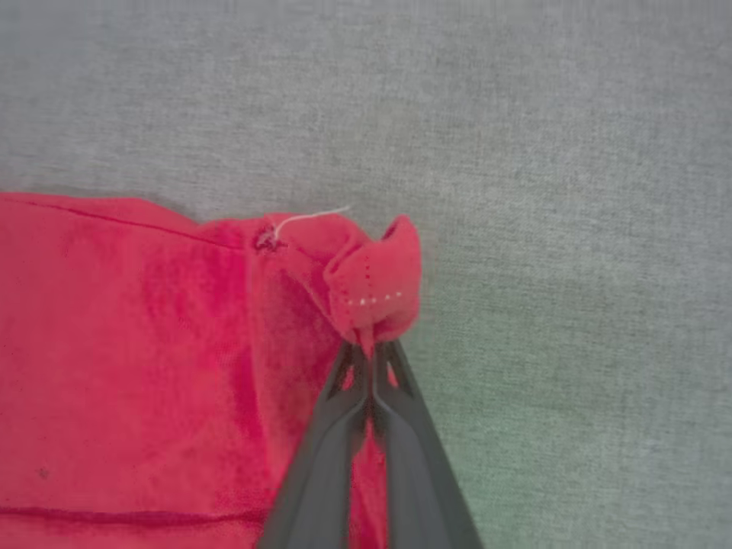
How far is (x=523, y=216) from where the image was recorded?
0.14 metres

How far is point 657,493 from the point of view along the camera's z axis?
12.6 cm

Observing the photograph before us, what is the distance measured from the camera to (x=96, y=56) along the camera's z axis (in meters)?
0.15

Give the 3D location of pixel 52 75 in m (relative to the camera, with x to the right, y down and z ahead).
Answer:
(-0.134, -0.086, 0.154)

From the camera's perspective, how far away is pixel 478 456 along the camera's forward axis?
0.423 feet

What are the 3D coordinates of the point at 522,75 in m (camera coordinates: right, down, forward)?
(0.060, -0.076, 0.141)

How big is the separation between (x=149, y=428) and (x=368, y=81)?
15.0 centimetres

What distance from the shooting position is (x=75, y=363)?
13.1 cm

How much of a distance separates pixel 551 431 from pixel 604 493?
28mm

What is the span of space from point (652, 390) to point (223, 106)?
0.616ft

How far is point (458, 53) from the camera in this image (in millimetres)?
144

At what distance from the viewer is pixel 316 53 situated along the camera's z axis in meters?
0.15

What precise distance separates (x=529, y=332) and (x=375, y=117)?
0.10 m

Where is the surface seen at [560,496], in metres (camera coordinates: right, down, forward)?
(0.066, 0.076, 0.127)

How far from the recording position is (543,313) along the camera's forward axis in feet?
0.43

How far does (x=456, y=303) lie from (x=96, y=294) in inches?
5.08

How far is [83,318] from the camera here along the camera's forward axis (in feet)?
0.43
